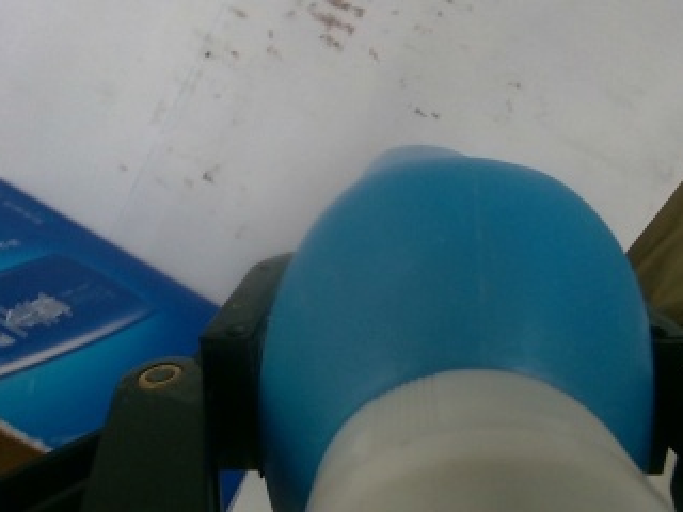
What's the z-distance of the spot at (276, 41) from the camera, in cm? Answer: Seen from the camera, the spot at (276, 41) lies at a depth of 29.5 centimeters.
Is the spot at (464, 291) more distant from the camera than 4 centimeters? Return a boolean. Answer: true
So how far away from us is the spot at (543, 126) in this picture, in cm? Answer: From the lens, the spot at (543, 126) is about 27.8 centimeters away.
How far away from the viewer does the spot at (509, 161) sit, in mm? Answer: The camera sees the spot at (509, 161) at a depth of 288 millimeters.
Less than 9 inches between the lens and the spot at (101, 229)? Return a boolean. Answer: false
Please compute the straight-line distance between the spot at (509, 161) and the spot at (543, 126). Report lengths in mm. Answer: The 3D distance between the spot at (509, 161) and the spot at (543, 126) comes to 29 millimeters.
